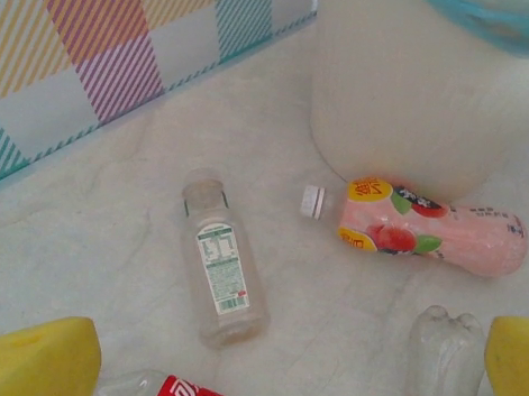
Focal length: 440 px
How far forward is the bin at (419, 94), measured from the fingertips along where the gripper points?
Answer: ~0.247 m.
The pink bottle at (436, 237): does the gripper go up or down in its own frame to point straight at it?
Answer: Down.
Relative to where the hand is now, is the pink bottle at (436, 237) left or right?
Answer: Right.
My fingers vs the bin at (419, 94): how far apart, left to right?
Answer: Right: 0.095 m.
